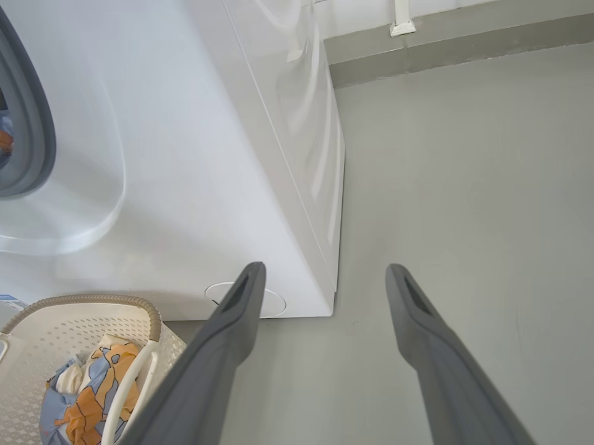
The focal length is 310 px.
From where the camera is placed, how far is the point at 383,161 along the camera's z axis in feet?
1.988

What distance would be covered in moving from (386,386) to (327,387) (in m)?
0.072

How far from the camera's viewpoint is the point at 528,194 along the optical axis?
44.6 centimetres

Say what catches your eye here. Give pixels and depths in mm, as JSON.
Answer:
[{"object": "wall skirting", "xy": [477, 36], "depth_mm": 703}, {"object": "basket", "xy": [14, 325], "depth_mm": 429}]

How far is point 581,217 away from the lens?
0.393 m

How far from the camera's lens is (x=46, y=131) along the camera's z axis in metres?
0.247

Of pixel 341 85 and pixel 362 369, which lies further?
pixel 341 85

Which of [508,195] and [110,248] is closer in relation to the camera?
[110,248]

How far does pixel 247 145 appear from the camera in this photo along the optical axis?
0.697 ft

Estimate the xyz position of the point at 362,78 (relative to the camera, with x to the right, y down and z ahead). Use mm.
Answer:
(183, -394, 818)

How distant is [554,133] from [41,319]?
2.924ft

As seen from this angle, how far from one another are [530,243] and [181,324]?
0.538 m

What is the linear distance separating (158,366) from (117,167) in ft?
0.688

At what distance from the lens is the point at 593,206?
1.303 feet

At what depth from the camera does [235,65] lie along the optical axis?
199 mm

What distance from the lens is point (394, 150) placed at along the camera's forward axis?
0.615m

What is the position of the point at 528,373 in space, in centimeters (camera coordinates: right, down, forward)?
(25.0, 16.4, 30.4)

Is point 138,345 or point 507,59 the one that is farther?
point 507,59
